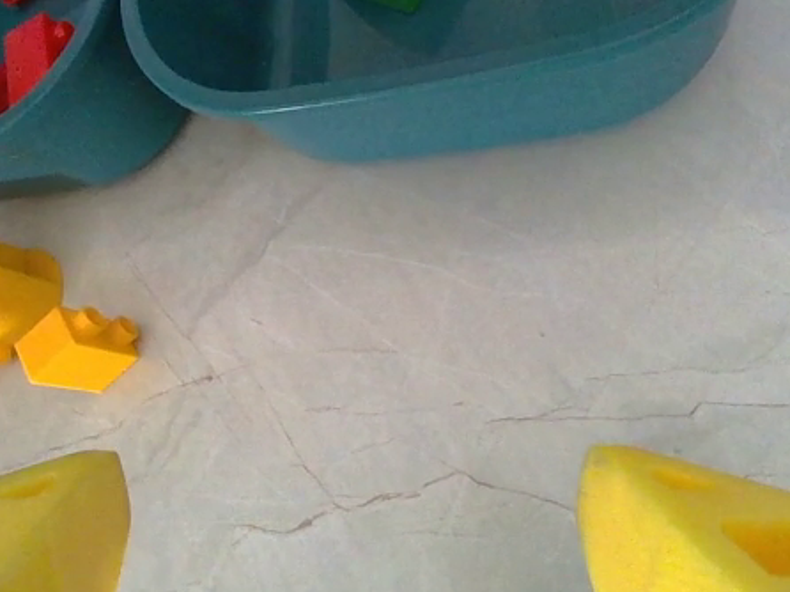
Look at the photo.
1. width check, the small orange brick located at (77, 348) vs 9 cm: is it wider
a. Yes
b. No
b
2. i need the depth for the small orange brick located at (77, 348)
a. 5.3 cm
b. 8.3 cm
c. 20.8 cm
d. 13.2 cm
c
